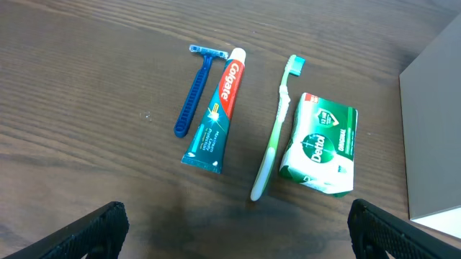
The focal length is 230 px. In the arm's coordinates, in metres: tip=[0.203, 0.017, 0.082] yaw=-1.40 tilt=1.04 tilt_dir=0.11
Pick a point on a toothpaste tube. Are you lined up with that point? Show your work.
Toothpaste tube: at (204, 155)
Where the gripper would land if lowered vertically: (216, 244)
Gap right in the image ~ -0.015 m
Gap up in the image ~ 0.068 m
Image right, in the arm's axes = (cos(yaw), sin(yaw)) = (cos(-1.40), sin(-1.40)) = (0.170, -0.985)
Image up, in the arm's axes = (-sin(yaw), cos(yaw)) = (0.985, 0.170)
Move = gap right * image right + gap up * image up = -0.015 * (0.170, -0.985) + 0.068 * (0.985, 0.170) = (0.064, 0.026) m
New position = tip + move = (0.203, 0.017) + (0.064, 0.026) = (0.267, 0.043) m
Distance to move = sqrt(0.064**2 + 0.026**2) = 0.069 m
Lined up (within 0.02 m)? 0.069 >= 0.02, so no
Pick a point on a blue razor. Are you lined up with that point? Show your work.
Blue razor: at (210, 53)
Where the gripper would land if lowered vertically: (216, 244)
Gap right in the image ~ -0.017 m
Gap up in the image ~ 0.199 m
Image right, in the arm's axes = (cos(yaw), sin(yaw)) = (cos(-1.40), sin(-1.40)) = (0.170, -0.985)
Image up, in the arm's axes = (-sin(yaw), cos(yaw)) = (0.985, 0.170)
Move = gap right * image right + gap up * image up = -0.017 * (0.170, -0.985) + 0.199 * (0.985, 0.170) = (0.193, 0.051) m
New position = tip + move = (0.203, 0.017) + (0.193, 0.051) = (0.396, 0.068) m
Distance to move = sqrt(0.193**2 + 0.051**2) = 0.200 m
Lined up (within 0.02 m)? 0.200 >= 0.02, so no
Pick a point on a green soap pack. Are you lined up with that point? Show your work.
Green soap pack: at (318, 161)
Where the gripper would land if lowered vertically: (216, 244)
Gap right in the image ~ 0.077 m
Gap up in the image ~ 0.059 m
Image right, in the arm's axes = (cos(yaw), sin(yaw)) = (cos(-1.40), sin(-1.40)) = (0.170, -0.985)
Image up, in the arm's axes = (-sin(yaw), cos(yaw)) = (0.985, 0.170)
Move = gap right * image right + gap up * image up = 0.077 * (0.170, -0.985) + 0.059 * (0.985, 0.170) = (0.071, -0.066) m
New position = tip + move = (0.203, 0.017) + (0.071, -0.066) = (0.274, -0.049) m
Distance to move = sqrt(0.071**2 + (-0.066)**2) = 0.097 m
Lined up (within 0.02 m)? 0.097 >= 0.02, so no
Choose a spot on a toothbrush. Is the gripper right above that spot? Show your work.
Toothbrush: at (295, 63)
Where the gripper would land if lowered vertically: (216, 244)
Gap right in the image ~ 0.083 m
Gap up in the image ~ 0.195 m
Image right, in the arm's axes = (cos(yaw), sin(yaw)) = (cos(-1.40), sin(-1.40)) = (0.170, -0.985)
Image up, in the arm's axes = (-sin(yaw), cos(yaw)) = (0.985, 0.170)
Move = gap right * image right + gap up * image up = 0.083 * (0.170, -0.985) + 0.195 * (0.985, 0.170) = (0.206, -0.049) m
New position = tip + move = (0.203, 0.017) + (0.206, -0.049) = (0.409, -0.032) m
Distance to move = sqrt(0.206**2 + (-0.049)**2) = 0.212 m
Lined up (within 0.02 m)? 0.212 >= 0.02, so no
